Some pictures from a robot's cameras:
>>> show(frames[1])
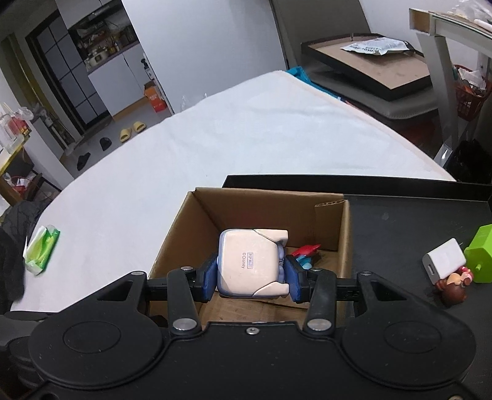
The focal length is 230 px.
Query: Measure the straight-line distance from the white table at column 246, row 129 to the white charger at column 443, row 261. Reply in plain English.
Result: 39.3 centimeters or so.
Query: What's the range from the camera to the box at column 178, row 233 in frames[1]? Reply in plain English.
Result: Close to 19.6 centimeters.
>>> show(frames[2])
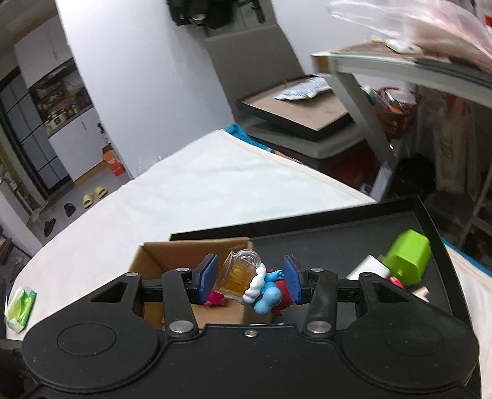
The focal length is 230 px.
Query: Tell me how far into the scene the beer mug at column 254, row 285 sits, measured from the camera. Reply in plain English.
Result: About 12.0 centimeters from the camera.
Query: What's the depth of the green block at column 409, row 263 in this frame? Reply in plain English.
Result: I'd estimate 19.3 centimeters.
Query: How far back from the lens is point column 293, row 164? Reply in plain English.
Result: 45.6 centimeters from the camera.
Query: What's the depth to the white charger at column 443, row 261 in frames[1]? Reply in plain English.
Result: Depth: 16.6 centimeters.
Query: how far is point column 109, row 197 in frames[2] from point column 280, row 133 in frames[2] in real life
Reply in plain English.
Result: My estimate is 54.4 centimeters.
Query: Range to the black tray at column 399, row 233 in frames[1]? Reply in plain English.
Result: Around 21.8 centimeters.
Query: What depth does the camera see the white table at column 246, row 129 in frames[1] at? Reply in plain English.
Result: About 43.2 centimeters from the camera.
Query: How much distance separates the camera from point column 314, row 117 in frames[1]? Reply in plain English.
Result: Roughly 39.6 centimeters.
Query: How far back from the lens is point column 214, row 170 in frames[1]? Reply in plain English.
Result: I'd estimate 37.5 centimeters.
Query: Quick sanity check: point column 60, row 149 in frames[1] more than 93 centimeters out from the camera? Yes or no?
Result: Yes.
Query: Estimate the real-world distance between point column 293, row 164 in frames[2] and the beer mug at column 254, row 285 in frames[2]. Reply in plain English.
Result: About 36.8 centimeters, straight-line.
